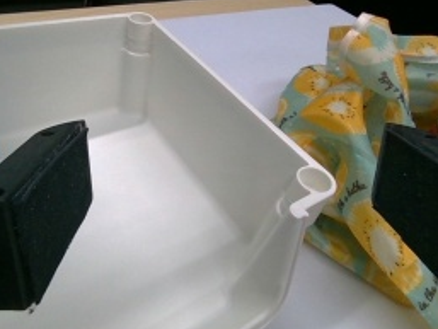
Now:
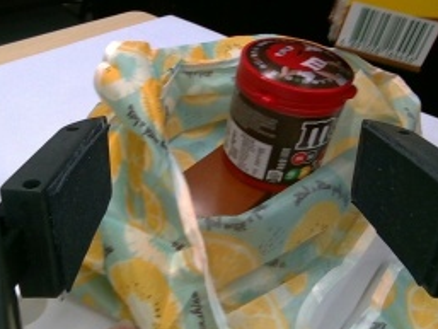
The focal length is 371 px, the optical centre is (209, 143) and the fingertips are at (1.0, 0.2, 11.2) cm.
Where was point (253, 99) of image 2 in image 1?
out of view
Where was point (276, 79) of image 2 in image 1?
out of view
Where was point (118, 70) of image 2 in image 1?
[368, 39]
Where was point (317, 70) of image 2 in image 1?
out of view
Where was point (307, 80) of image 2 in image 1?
out of view
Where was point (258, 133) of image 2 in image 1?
out of view
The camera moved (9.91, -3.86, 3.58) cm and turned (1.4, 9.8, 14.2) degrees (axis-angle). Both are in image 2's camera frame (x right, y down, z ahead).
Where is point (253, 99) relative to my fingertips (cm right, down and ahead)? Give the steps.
Match in image 1: out of view, so can't triangulate
Estimated depth ≈ 20.0 cm
Right of the camera = (x - centre x) · depth / focal length = (253 - 209) · 20.0 / 371 = 2.4 cm
Down from the camera = (y - centre y) · depth / focal length = (99 - 143) · 20.0 / 371 = -2.4 cm
From the fingertips = (right, down, depth) - fingertips = (2.4, -2.4, 20.0) - (1.0, 0.2, 11.2) = (1.4, -2.6, 8.8) cm
Between the fingers? no
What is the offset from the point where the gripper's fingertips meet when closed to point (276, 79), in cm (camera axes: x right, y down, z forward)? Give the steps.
Match in image 1: out of view, so can't triangulate
Estimated depth ≈ 19.1 cm
Right of the camera = (x - centre x) · depth / focal length = (276 - 209) · 19.1 / 371 = 3.4 cm
Down from the camera = (y - centre y) · depth / focal length = (79 - 143) · 19.1 / 371 = -3.3 cm
From the fingertips = (right, down, depth) - fingertips = (3.4, -3.3, 19.1) - (1.0, 0.2, 11.2) = (2.4, -3.5, 7.9) cm
Between the fingers? no
